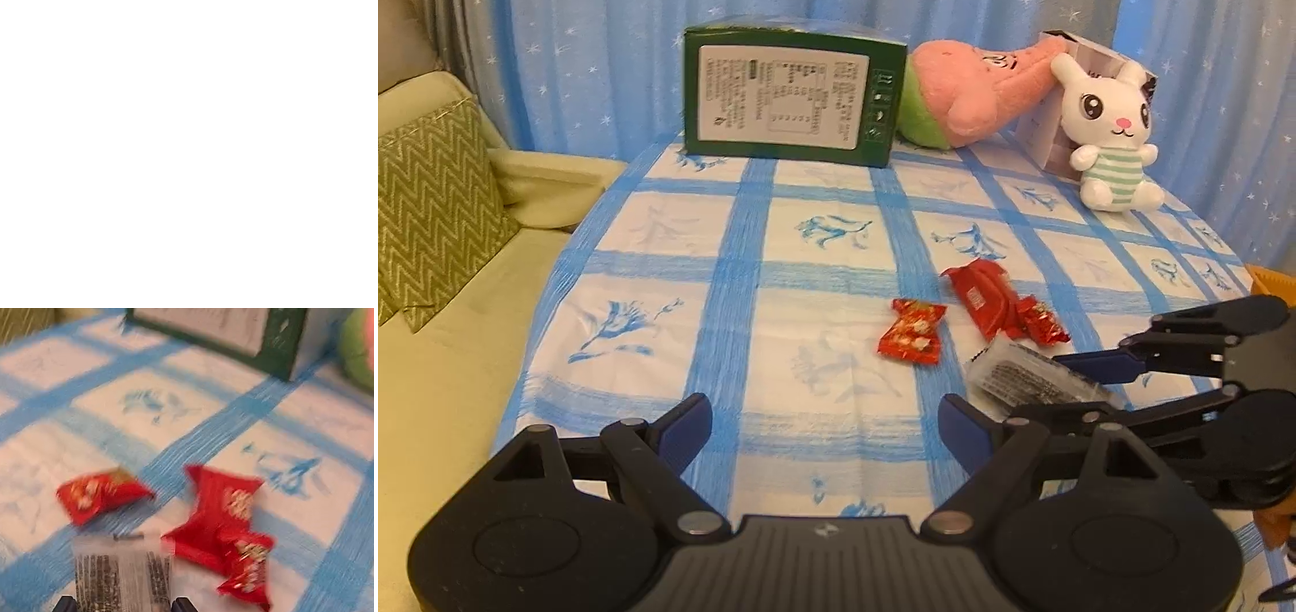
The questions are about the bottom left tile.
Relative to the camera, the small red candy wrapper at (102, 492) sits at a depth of 20.6 cm.
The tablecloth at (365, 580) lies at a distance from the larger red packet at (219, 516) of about 9.2 cm.
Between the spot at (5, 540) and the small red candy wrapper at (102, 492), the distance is 5.7 cm.
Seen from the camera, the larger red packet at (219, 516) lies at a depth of 19.6 cm.
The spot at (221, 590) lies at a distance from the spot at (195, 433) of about 13.4 cm.
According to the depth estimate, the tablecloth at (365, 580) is 19.8 cm from the camera.
